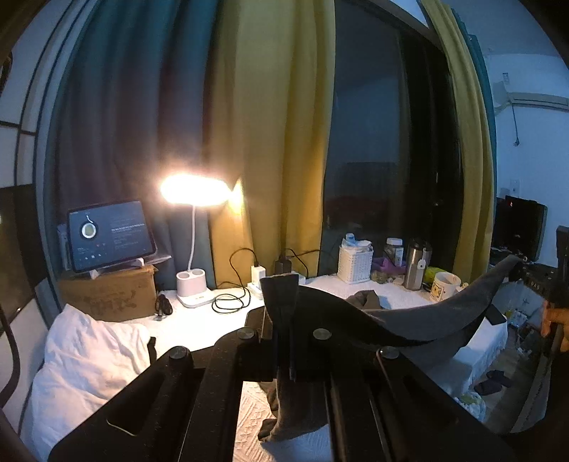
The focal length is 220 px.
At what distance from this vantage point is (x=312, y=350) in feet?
0.244

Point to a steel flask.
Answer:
(416, 263)

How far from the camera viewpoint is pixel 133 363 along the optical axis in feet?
0.917

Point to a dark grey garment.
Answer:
(420, 320)

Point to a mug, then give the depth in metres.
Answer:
(445,284), 0.509 metres

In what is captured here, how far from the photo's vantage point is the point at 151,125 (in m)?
0.430

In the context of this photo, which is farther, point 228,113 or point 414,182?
point 414,182

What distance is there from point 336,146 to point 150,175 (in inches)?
25.14

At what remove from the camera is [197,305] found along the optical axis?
0.550m

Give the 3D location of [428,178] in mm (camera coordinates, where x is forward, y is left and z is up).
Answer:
(1008, -826, 313)

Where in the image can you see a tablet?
[110,234]

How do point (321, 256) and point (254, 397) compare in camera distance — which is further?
point (321, 256)

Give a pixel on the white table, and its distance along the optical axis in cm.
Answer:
(199, 320), 49.5 cm

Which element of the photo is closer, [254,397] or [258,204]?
[254,397]

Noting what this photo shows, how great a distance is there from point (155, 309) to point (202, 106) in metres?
0.539

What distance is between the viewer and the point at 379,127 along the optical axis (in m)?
0.869

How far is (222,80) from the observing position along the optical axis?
1.491 ft

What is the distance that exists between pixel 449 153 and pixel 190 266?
4.419 feet

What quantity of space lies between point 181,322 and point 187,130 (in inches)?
19.16

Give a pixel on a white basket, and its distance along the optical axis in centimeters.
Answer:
(356,263), 70.3 centimeters

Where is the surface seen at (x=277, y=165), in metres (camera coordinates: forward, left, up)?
(0.623, 0.017, 0.202)

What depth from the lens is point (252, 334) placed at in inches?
3.15

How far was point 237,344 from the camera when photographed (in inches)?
2.91
